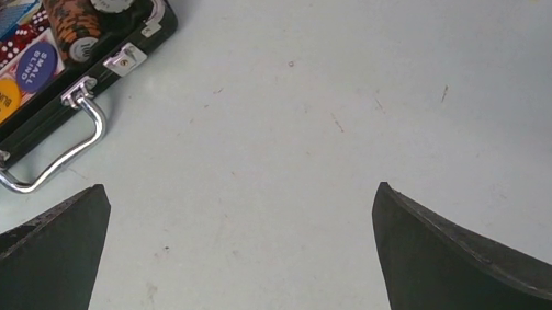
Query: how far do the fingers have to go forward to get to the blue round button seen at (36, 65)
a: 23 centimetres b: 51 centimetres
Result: a
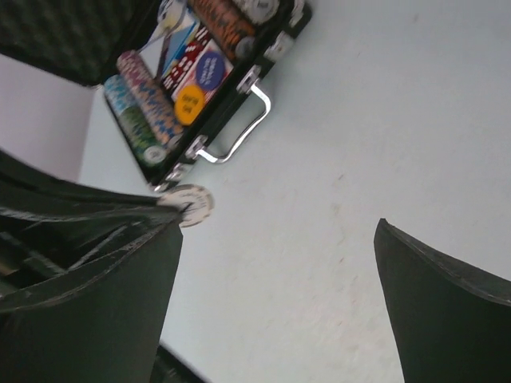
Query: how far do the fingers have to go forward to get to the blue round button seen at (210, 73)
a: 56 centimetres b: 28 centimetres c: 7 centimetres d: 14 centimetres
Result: b
